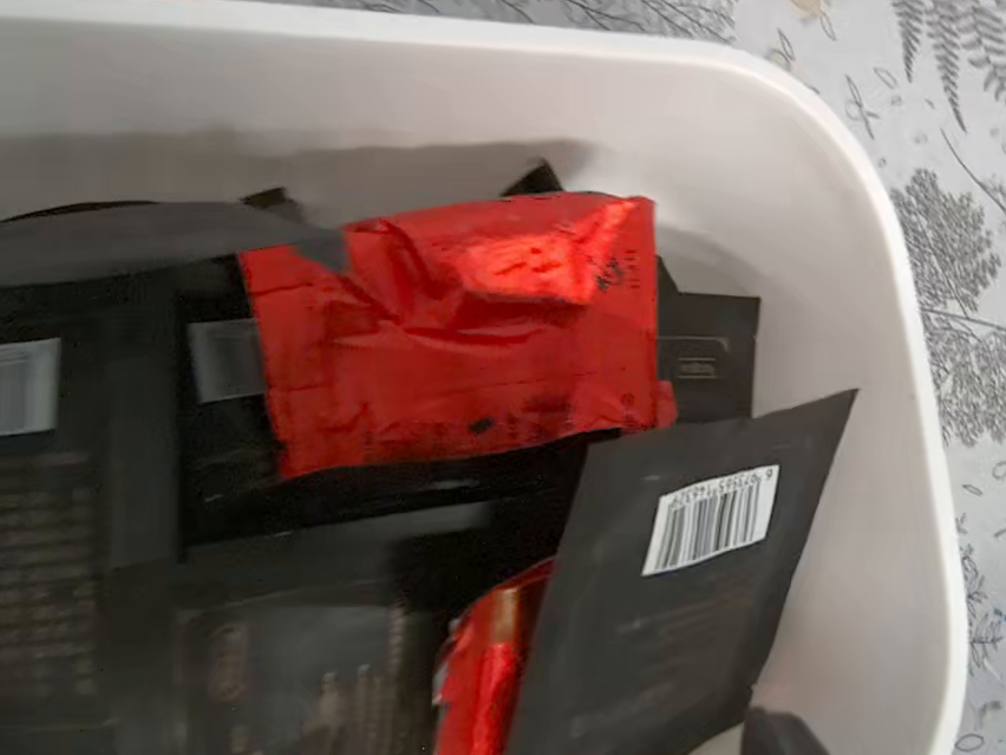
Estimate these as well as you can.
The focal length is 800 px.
Question: Judging by the image, which way, down or up, should the dark tea bag near [696, 499] go to reach the red sachet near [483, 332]?
Answer: up

Question: Does the red sachet come in narrower than 2 centimeters? Answer yes or no.
Answer: No.

Question: With the red sachet as the goal, is the required motion of the dark tea bag near [696, 499] to the left or to the right in the image?
Answer: left

